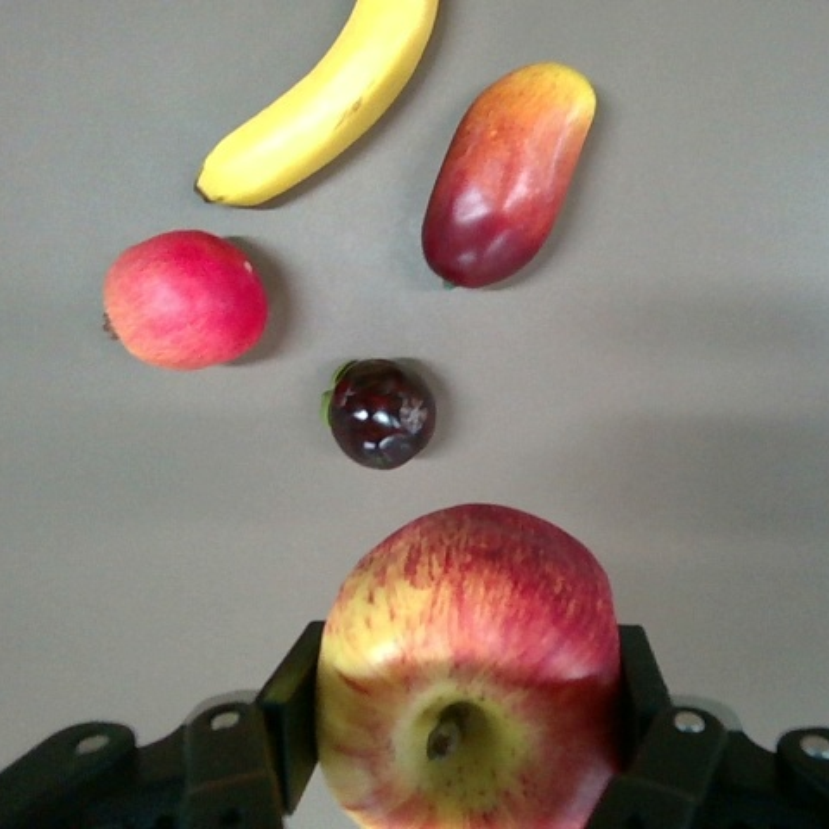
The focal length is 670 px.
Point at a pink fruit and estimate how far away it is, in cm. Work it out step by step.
Pixel: (187, 306)
Opposite edges: (185, 230), (185, 368)
Span in the image = 368 − 230 = 138 px
Real span ≈ 7.2 cm
Distance from the camera = focal length × real span / span in the image = 670 × 7.2 / 138 = 35.0 cm
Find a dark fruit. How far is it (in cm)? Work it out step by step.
Pixel: (379, 405)
Opposite edges: (338, 370), (419, 451)
Span in the image = √((419 − 338)² + (451 − 370)²) = 115 px
Real span ≈ 6.2 cm
Distance from the camera = focal length × real span / span in the image = 670 × 6.2 / 115 = 36.1 cm
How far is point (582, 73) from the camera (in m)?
0.361
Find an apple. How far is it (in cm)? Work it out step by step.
Pixel: (467, 681)
Opposite edges: (318, 665), (619, 665)
Span in the image = 619 − 318 = 301 px
Real span ≈ 6.1 cm
Distance from the camera = focal length × real span / span in the image = 670 × 6.1 / 301 = 13.6 cm
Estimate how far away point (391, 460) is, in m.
0.368
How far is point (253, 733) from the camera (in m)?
0.109
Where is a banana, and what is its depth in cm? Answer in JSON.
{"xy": [367, 68], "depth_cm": 33.4}
